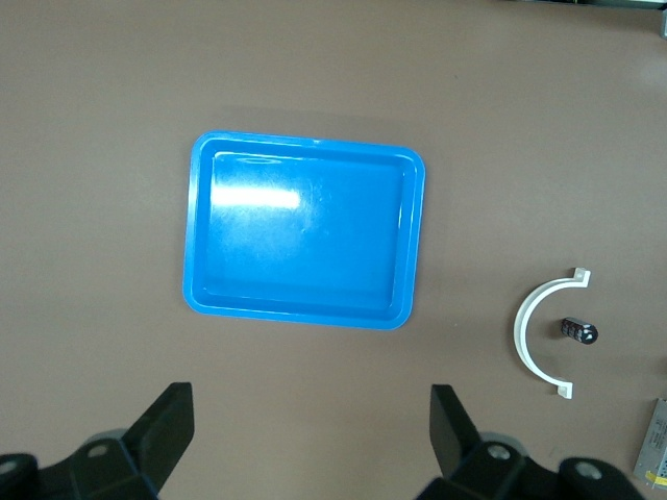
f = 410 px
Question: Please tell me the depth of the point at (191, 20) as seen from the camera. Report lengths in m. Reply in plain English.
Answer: The point at (191, 20) is at a depth of 0.583 metres.

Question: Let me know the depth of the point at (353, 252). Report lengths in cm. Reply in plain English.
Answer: The distance between the lens and the point at (353, 252) is 60.9 centimetres.

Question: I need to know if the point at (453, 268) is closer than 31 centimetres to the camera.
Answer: No

